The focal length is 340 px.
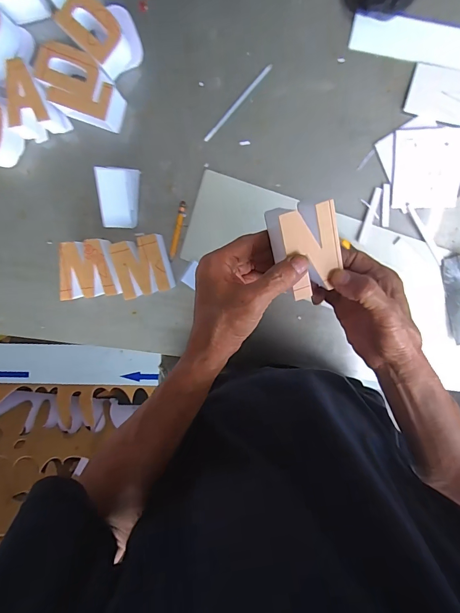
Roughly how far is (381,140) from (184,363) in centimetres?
43.1

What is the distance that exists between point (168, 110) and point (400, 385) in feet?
1.563

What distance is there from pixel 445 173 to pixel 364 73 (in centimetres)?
18.4

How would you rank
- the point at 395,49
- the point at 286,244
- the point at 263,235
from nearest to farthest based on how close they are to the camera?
the point at 286,244 < the point at 263,235 < the point at 395,49

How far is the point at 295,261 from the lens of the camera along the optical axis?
296 millimetres

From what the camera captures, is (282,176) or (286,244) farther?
(282,176)

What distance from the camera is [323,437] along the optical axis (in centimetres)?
30.5

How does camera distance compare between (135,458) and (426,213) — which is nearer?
(135,458)

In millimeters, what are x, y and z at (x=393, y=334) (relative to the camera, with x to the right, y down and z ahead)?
(154, 27, 317)

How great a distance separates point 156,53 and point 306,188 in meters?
0.291

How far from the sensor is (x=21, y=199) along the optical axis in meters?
0.513

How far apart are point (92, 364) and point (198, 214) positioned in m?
1.016

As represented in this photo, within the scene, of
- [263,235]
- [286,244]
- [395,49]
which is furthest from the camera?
[395,49]

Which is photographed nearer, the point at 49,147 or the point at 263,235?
the point at 263,235

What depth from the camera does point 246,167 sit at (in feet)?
1.646

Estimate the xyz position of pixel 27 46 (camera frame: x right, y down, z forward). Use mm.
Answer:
(-288, -371, 481)

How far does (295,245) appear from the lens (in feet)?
0.993

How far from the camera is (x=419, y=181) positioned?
49.5cm

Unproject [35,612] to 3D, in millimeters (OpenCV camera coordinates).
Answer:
(-114, 179, 197)

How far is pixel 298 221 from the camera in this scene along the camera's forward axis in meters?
0.298

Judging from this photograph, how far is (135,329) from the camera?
0.541m

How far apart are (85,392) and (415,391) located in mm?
1242

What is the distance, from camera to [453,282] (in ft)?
1.687
